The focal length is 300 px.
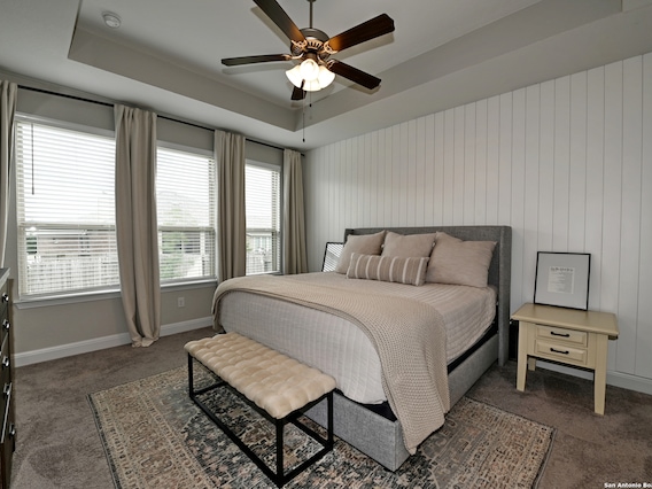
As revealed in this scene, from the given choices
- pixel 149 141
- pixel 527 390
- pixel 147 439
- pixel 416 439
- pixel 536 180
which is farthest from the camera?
pixel 149 141

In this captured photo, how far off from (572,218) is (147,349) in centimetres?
419

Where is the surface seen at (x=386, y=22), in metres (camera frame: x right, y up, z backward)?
(0.34, 1.23, -1.68)

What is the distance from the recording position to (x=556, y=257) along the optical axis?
8.47 feet

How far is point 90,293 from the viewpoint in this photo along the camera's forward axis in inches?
125

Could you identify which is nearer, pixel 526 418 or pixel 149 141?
pixel 526 418

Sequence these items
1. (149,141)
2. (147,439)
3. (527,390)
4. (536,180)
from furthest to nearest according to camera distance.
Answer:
1. (149,141)
2. (536,180)
3. (527,390)
4. (147,439)

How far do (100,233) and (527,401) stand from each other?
416 cm

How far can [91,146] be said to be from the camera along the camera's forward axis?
10.5 ft

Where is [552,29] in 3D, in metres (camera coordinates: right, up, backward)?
(1.57, 1.48, -2.05)

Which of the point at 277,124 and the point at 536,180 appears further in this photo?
the point at 277,124

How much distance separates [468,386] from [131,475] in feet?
6.79

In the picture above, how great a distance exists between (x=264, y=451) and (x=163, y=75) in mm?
3268

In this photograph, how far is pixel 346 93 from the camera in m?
3.42

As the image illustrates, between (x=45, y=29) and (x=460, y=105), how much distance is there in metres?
3.49

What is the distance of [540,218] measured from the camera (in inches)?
106

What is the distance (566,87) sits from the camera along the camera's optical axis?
2532mm

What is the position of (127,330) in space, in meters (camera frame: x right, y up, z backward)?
(-2.14, -0.93, -3.37)

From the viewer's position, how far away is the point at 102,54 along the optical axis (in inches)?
103

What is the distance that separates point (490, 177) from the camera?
2987 millimetres

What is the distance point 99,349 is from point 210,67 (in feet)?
10.1

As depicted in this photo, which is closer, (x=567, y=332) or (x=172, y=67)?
(x=567, y=332)

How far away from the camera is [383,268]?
2.91 metres
